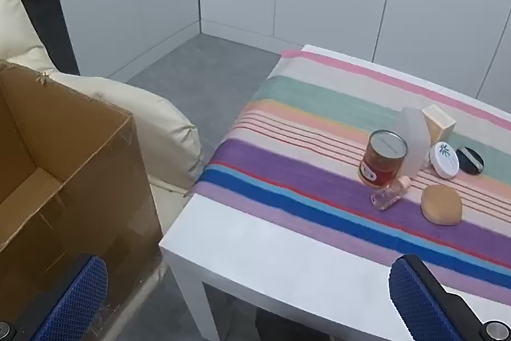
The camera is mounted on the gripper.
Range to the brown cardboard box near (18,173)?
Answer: 0.472 meters.
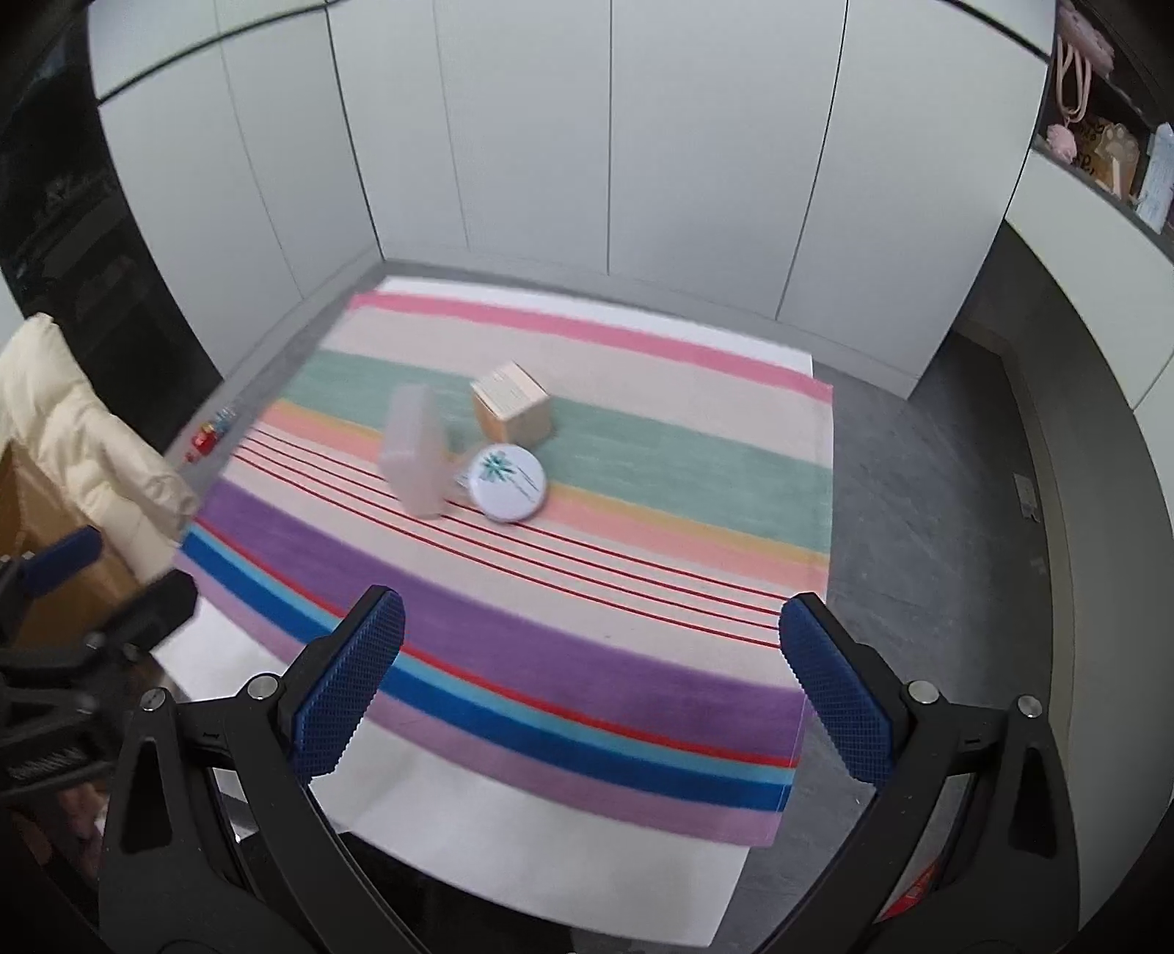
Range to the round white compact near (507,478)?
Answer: 0.319 meters.
